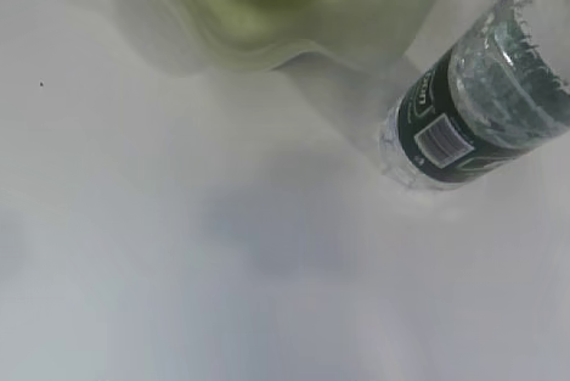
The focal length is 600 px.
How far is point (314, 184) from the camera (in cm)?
33.5
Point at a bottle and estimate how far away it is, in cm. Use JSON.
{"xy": [525, 76], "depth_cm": 22.5}
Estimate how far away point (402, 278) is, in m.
0.333
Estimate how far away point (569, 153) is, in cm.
35.6
